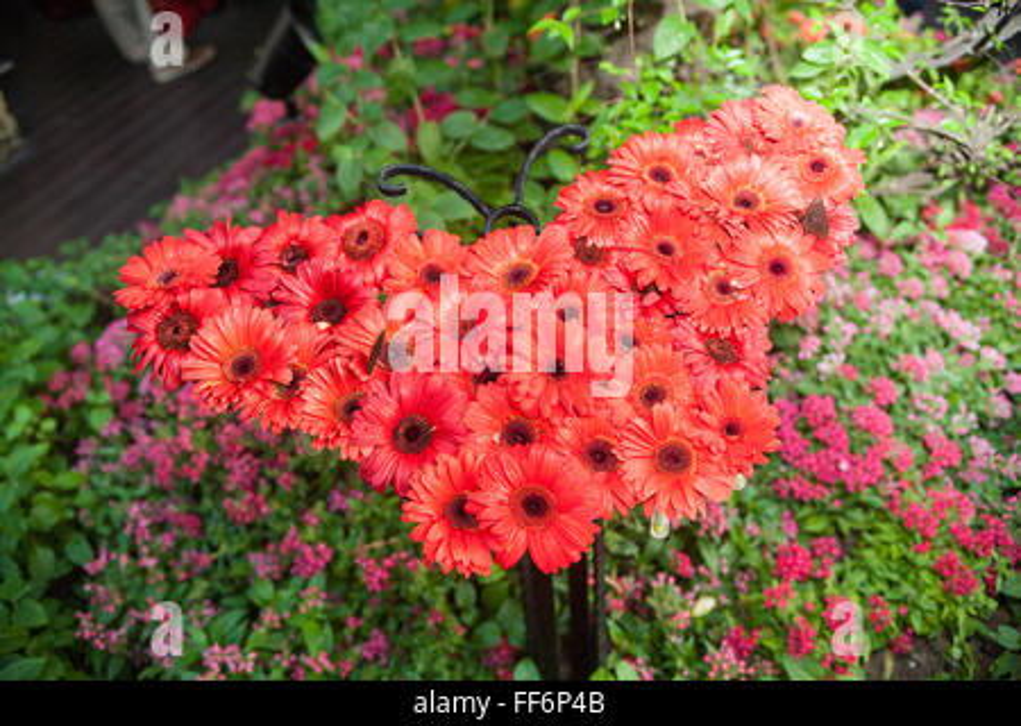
Figure out the length of the black metal antenna. (Unit: cm) No need to be exact. Format: JSON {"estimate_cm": 18}
Would the red gerbera daisy seen at x=536, y=509 go between two walls 12 centimetres apart? Format: JSON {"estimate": true}
How far is the black metal antenna seen at x=470, y=193 from the red gerbera daisy seen at x=536, y=509, in cm? No need to be exact. Format: JSON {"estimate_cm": 29}
I want to know how far the black metal antenna is from the camera. (Unit: cm) No need to be exact. Format: JSON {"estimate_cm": 62}
